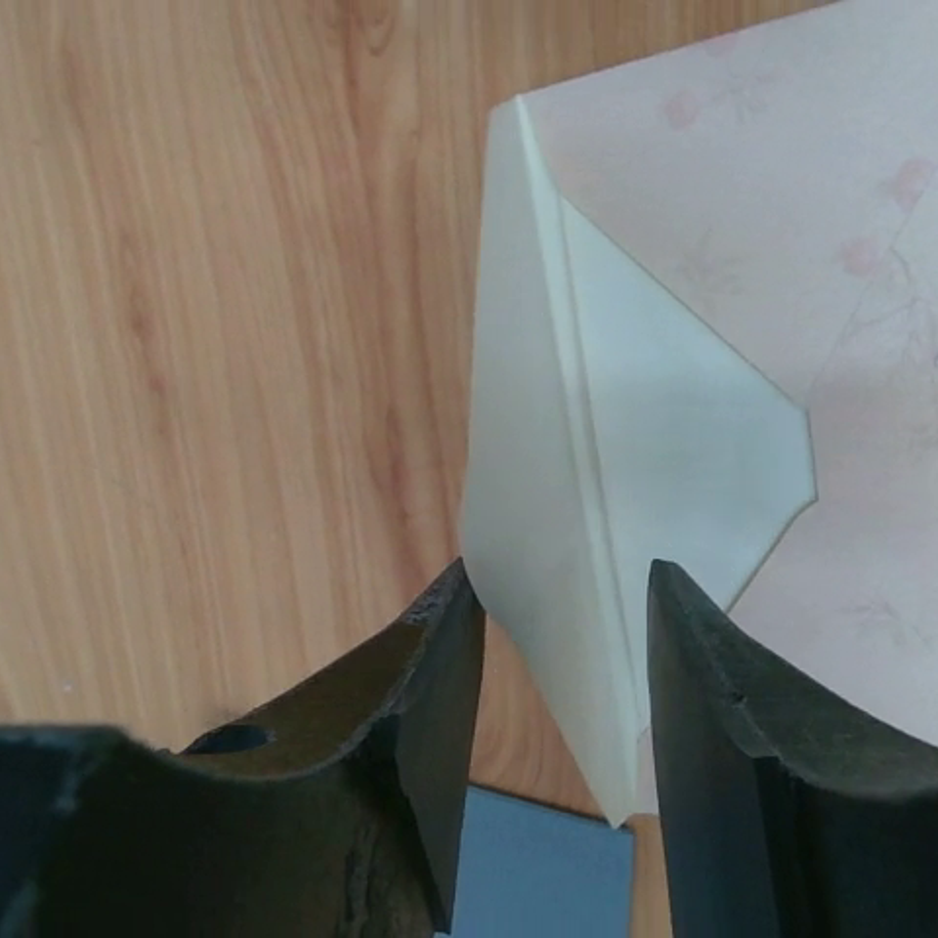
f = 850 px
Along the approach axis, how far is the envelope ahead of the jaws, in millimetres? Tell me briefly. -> About 35 millimeters.
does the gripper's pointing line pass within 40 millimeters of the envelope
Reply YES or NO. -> NO
